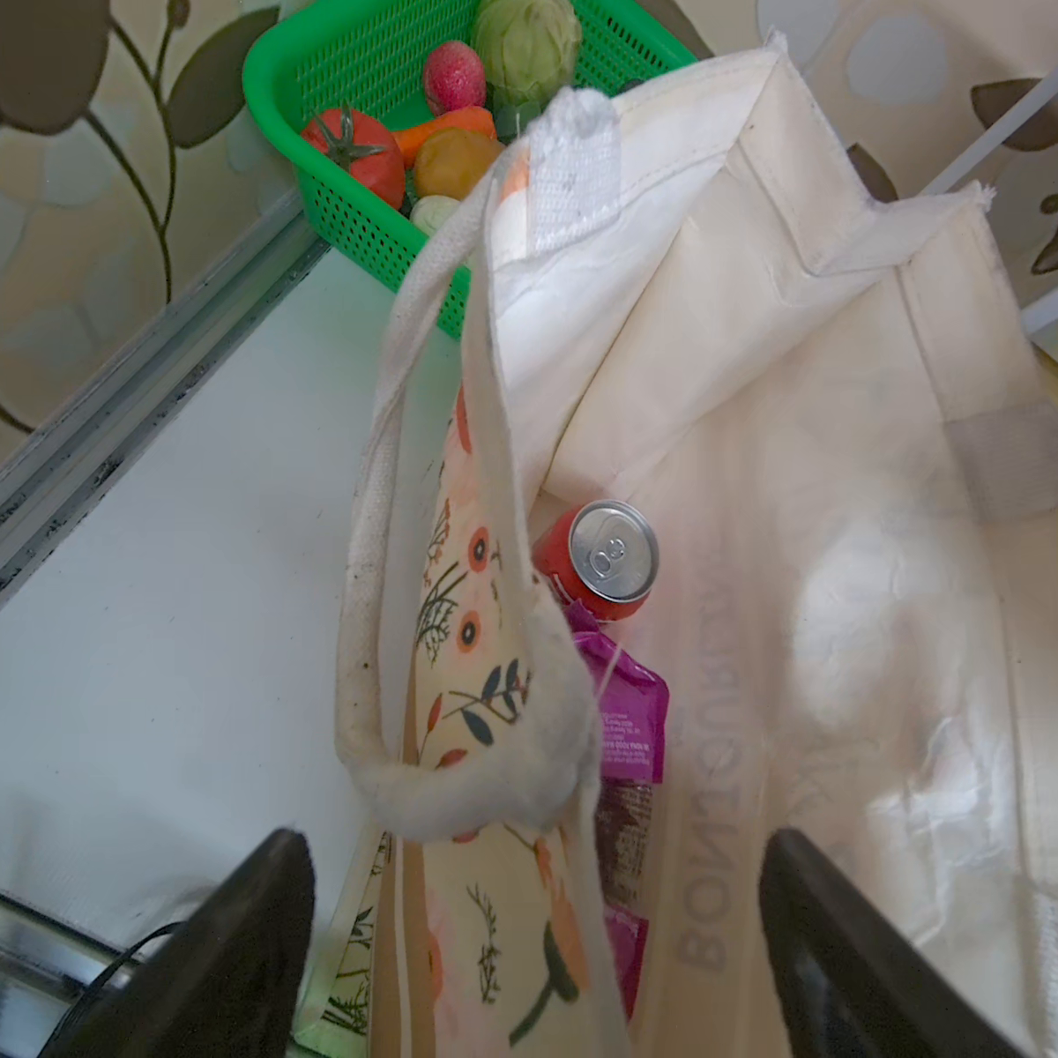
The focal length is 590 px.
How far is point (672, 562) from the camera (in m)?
0.359
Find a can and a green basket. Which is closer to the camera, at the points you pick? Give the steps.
Can: pixel (597, 553), depth ≈ 31.1 cm
Green basket: pixel (350, 49), depth ≈ 42.5 cm
Depths: 31.1 < 42.5
Answer: can
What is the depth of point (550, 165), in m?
0.181
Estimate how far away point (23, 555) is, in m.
0.333
